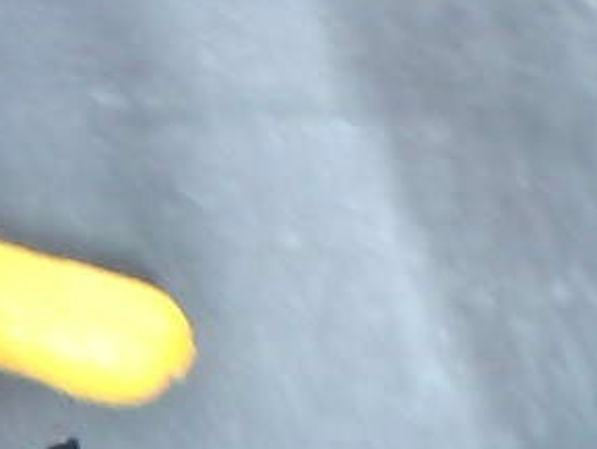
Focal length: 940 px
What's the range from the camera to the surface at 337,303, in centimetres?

Roughly 42.7 centimetres from the viewpoint.

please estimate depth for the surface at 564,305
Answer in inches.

Estimated at 19.0 inches.

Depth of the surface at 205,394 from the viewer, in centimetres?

The depth is 38.6 centimetres.

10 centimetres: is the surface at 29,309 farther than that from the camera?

yes

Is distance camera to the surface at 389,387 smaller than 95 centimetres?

yes

